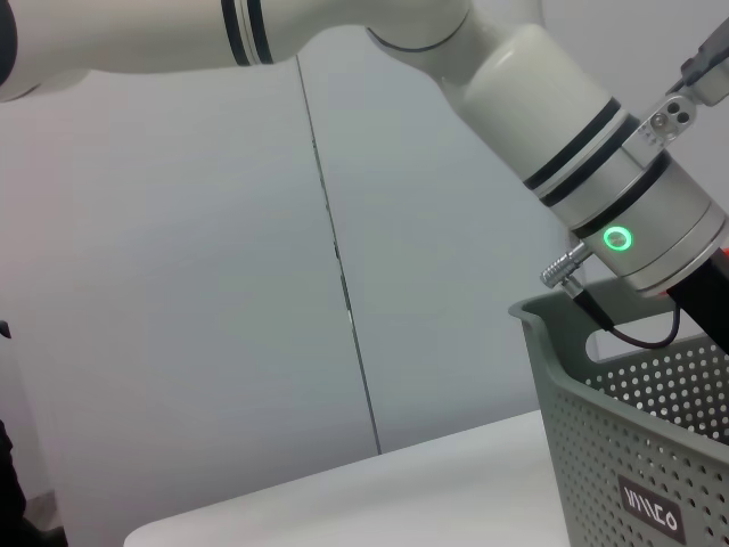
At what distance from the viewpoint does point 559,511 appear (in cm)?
59.9

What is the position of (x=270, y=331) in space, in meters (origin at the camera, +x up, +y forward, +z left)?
(-0.069, 0.863, 0.126)

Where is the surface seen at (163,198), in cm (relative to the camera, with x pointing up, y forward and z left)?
(9.2, 83.1, 24.9)

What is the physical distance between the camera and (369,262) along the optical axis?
86.4cm

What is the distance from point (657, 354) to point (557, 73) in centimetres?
28.4

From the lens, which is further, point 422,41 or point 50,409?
point 50,409

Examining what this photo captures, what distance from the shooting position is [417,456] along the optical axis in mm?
782

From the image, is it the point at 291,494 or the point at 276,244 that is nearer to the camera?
the point at 291,494

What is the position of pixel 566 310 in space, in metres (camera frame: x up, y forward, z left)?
(-0.027, 0.539, -0.152)

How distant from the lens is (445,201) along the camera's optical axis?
0.86m

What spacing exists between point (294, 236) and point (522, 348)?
12.81 inches

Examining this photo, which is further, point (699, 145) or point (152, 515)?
point (152, 515)

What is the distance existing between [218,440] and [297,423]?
3.99 inches

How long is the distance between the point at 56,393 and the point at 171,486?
181 mm

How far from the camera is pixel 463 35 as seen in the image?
382mm

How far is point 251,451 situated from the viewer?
88.0cm

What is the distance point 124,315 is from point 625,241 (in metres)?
0.64

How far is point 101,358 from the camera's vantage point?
84.8cm

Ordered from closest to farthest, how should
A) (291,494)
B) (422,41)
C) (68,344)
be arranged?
1. (422,41)
2. (291,494)
3. (68,344)

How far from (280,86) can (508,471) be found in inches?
19.95

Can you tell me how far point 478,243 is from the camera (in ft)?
2.86

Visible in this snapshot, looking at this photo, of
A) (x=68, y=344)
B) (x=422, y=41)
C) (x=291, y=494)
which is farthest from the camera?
(x=68, y=344)

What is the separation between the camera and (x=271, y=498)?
0.76 metres
